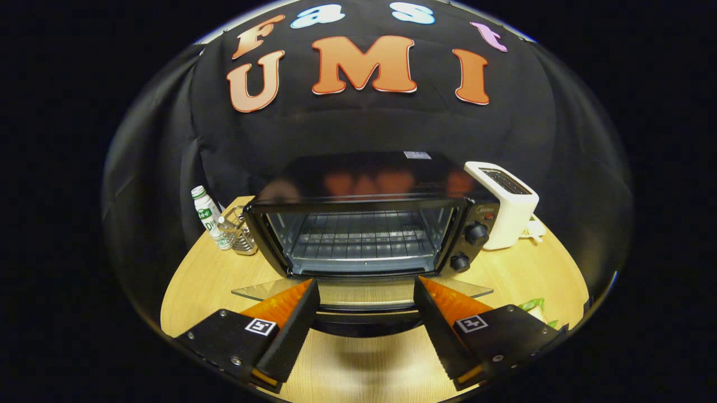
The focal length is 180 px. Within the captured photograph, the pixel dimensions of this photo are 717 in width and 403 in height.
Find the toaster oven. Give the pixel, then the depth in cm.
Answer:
(369, 224), 38.5 cm

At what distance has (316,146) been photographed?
610 millimetres

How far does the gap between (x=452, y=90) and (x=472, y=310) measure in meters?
0.712

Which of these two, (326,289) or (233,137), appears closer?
(326,289)

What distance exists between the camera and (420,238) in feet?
1.076

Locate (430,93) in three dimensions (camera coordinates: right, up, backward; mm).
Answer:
(226, 452, -473)

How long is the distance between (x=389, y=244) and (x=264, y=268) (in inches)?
10.38

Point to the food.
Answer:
(535, 307)

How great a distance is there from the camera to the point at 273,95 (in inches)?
18.92

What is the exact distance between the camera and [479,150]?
0.592 meters

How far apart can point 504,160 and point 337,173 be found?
767mm

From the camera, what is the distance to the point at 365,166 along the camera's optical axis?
282mm

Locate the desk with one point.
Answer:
(521, 274)

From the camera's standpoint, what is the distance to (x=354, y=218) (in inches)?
15.85

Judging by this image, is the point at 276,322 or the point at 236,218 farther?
the point at 236,218

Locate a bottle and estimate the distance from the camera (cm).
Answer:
[210,218], 30.3 cm

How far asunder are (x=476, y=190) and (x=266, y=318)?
262 millimetres

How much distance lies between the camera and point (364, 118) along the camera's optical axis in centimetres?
54.3

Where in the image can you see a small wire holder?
(241, 230)

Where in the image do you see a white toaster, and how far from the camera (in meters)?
[507, 204], 0.263 meters

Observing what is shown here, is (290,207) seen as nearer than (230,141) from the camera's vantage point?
Yes

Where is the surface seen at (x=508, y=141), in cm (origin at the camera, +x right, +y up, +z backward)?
(62.4, 33.4, -54.9)

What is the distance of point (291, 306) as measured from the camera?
97 mm
